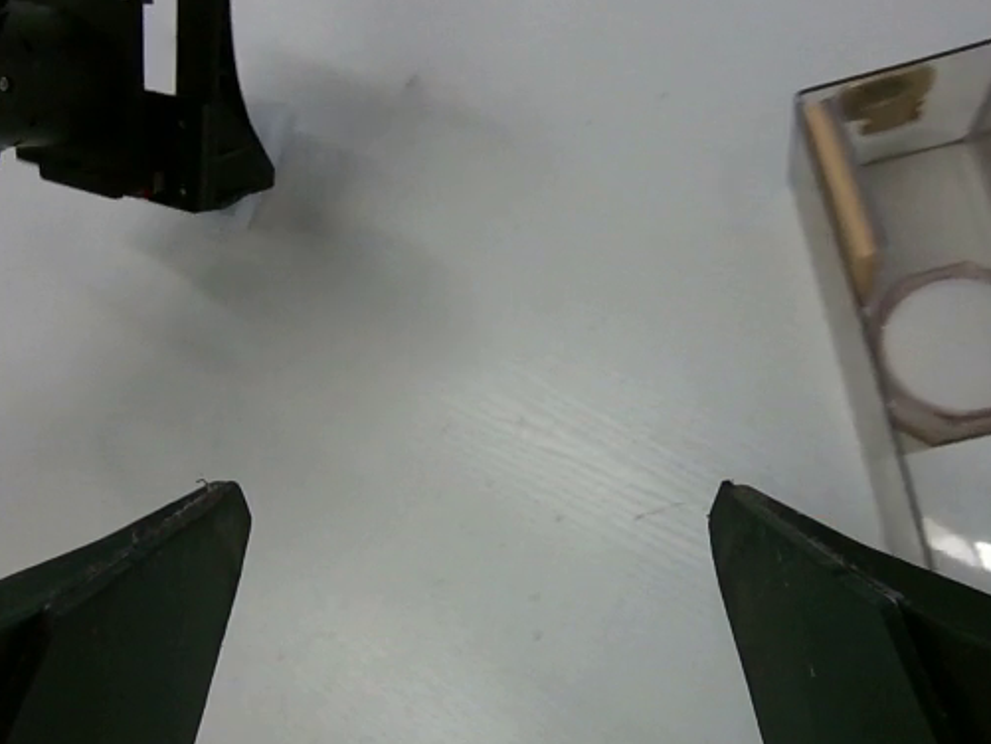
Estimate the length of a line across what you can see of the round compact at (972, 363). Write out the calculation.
Real span ≈ 6.4 cm
Edges: (946, 268), (990, 429)
Apparent span = √((990 - 946)² + (429 - 268)²) = 167 px
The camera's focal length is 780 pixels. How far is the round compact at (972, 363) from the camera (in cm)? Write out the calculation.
Distance from the camera = focal length × real span / apparent span = 780 × 6.4 / 167 = 29.9 cm
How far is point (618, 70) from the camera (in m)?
0.405
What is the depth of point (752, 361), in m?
0.343
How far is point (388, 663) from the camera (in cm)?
35.6
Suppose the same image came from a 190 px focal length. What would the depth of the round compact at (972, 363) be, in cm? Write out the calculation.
Distance from the camera = focal length × real span / apparent span = 190 × 6.4 / 167 = 7.3 cm
